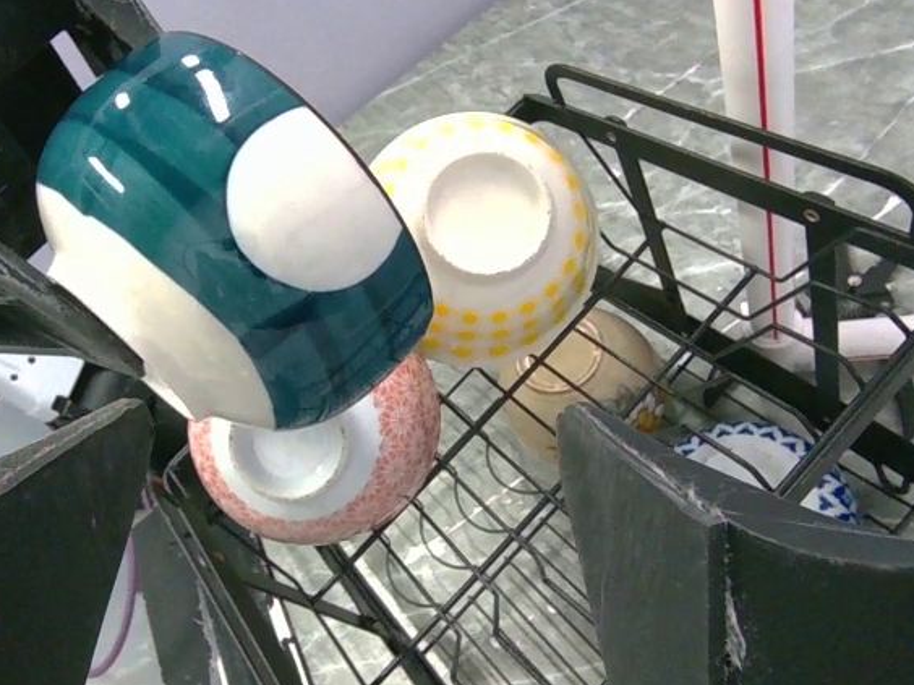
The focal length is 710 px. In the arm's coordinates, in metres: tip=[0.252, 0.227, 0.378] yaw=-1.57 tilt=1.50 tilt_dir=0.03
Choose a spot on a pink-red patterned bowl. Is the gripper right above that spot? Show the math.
Pink-red patterned bowl: at (313, 483)
Where the gripper would land: (651, 677)
Error right in the picture ~ -0.075 m
Error up in the picture ~ 0.038 m
Picture right, in the arm's axes = (cos(yaw), sin(yaw)) = (cos(-1.57), sin(-1.57)) = (0.001, -1.000)
Picture up, in the arm's axes = (-sin(yaw), cos(yaw)) = (1.000, 0.001)
Move = error right * picture right + error up * picture up = -0.075 * (0.001, -1.000) + 0.038 * (1.000, 0.001) = (0.038, 0.075) m
Target = tip + move = (0.252, 0.227) + (0.038, 0.075) = (0.290, 0.302) m
Distance to move = sqrt(0.038**2 + 0.075**2) = 0.084 m
Lined up (within 0.02 m)? 0.084 >= 0.02, so no
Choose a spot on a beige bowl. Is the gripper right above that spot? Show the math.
Beige bowl: at (608, 379)
Where the gripper would land: (651, 677)
Error right in the picture ~ 0.020 m, after correcting for the viewing angle (in raw pixels, the point is left of the landing spot)
Error up in the picture ~ 0.158 m
Picture right, in the arm's axes = (cos(yaw), sin(yaw)) = (cos(-1.57), sin(-1.57)) = (0.001, -1.000)
Picture up, in the arm's axes = (-sin(yaw), cos(yaw)) = (1.000, 0.001)
Move = error right * picture right + error up * picture up = 0.020 * (0.001, -1.000) + 0.158 * (1.000, 0.001) = (0.158, -0.020) m
Target = tip + move = (0.252, 0.227) + (0.158, -0.020) = (0.410, 0.207) m
Distance to move = sqrt(0.158**2 + (-0.020)**2) = 0.159 m
Lined up (within 0.02 m)? 0.159 >= 0.02, so no
